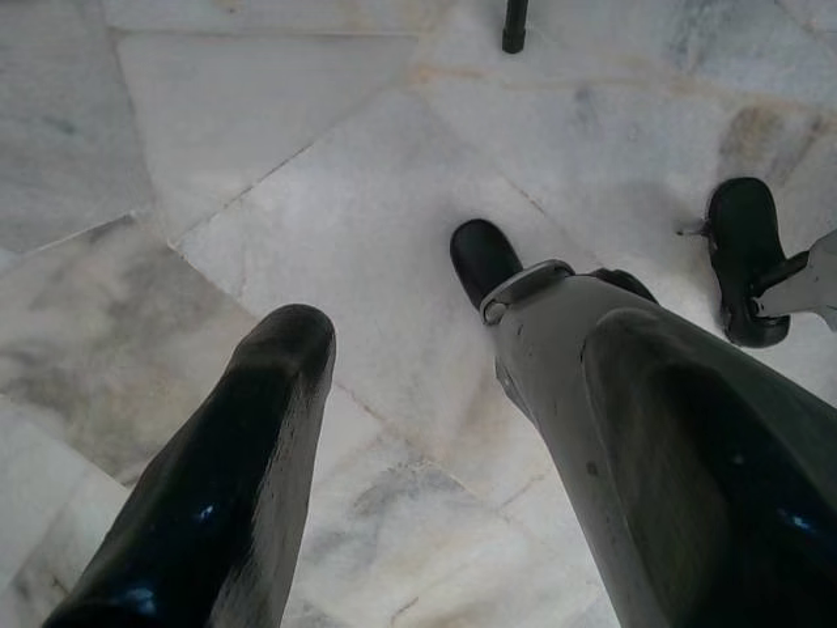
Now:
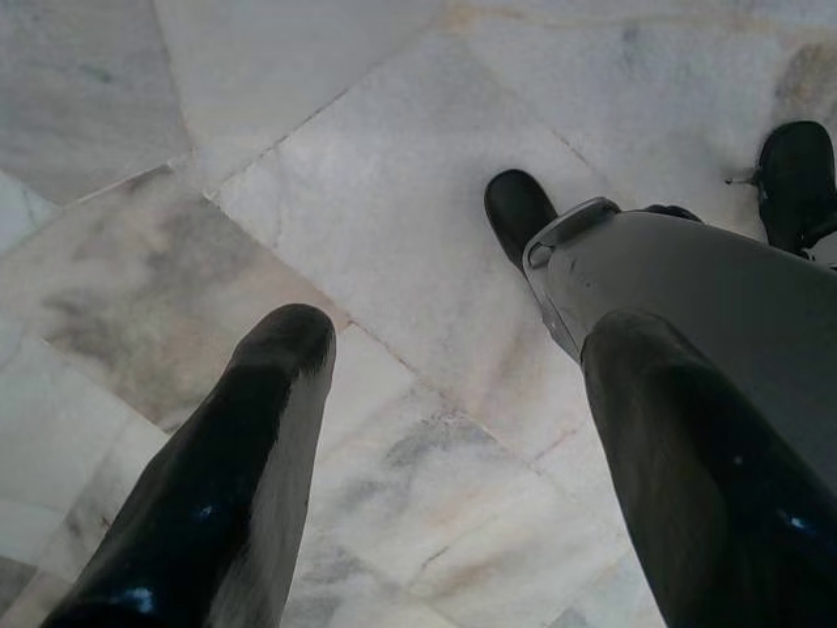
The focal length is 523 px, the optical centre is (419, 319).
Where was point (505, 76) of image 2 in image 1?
[465, 132]
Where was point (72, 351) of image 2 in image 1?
[27, 402]
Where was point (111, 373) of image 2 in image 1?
[68, 425]
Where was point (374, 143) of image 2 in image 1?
[338, 194]
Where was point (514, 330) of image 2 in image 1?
[479, 377]
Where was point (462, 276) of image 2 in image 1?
[426, 324]
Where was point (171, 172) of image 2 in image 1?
[134, 222]
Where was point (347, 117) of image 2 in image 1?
[311, 169]
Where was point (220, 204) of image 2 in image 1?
[183, 254]
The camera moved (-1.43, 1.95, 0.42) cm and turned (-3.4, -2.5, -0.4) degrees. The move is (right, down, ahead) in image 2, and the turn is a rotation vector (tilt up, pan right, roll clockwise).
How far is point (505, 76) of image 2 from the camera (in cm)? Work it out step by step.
Match in image 1: (465, 132)
Lens distortion: small
Without the rotation = (465, 132) rotated by (3.4, 2.5, 0.4) degrees = (491, 96)
Parallax in y = 96 - 76 = 20 px
Pixels from centre = 96 - 319 = -223 px
Depth = (focal length · move down - pixels from centre · move ahead) / parallax = (523 · 1.95 - (-223) · 0.42) / 20 = (1019.85 - (-93.66)) / 20 = 1113.51 / 20 = 55.7 cm
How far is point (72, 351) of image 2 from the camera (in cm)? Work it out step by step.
Match in image 1: (27, 402)
Lens distortion: small
Without the rotation = (27, 402) rotated by (3.4, 2.5, 0.4) degrees = (64, 366)
Parallax in y = 366 - 351 = 15 px
Pixels from centre = 366 - 319 = 47 px
Depth = (focal length · move down - pixels from centre · move ahead) / parallax = (523 · 1.95 - 47 · 0.42) / 15 = (1019.85 - 19.74) / 15 = 1000.11 / 15 = 66.7 cm
